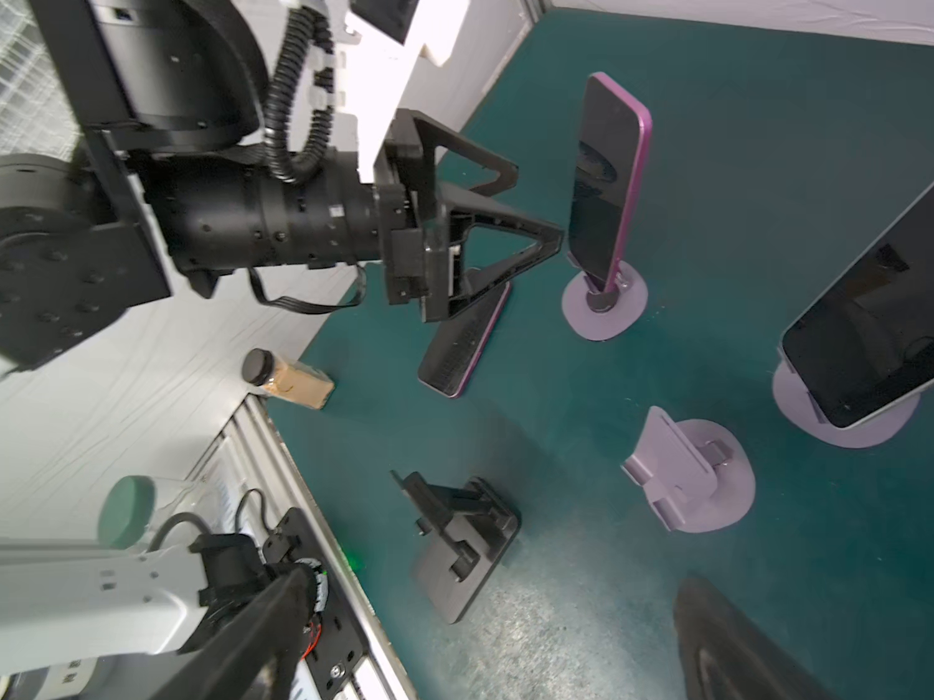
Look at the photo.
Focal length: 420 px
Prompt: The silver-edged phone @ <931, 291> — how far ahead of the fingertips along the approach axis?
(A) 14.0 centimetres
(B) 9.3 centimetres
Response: (A)

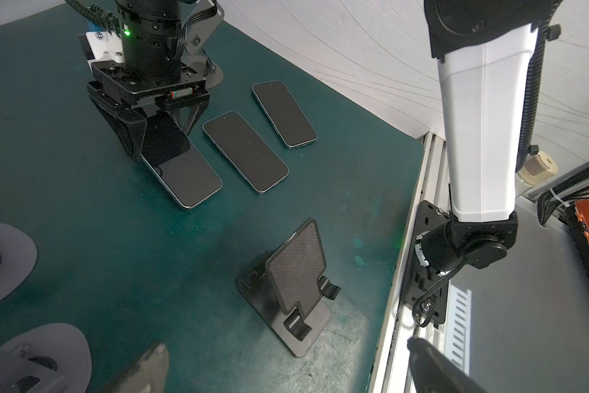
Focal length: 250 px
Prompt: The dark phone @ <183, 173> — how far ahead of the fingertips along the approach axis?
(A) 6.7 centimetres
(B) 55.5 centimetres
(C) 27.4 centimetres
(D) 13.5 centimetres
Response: (C)

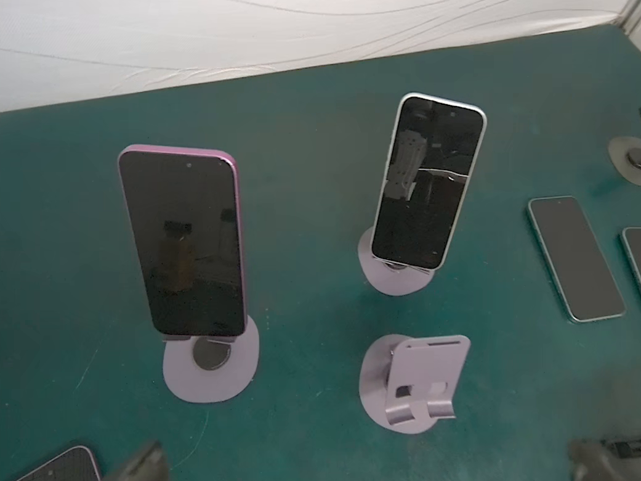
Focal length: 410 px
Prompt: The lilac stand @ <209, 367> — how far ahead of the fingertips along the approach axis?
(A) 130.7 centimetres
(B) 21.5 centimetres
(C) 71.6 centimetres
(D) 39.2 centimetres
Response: (B)

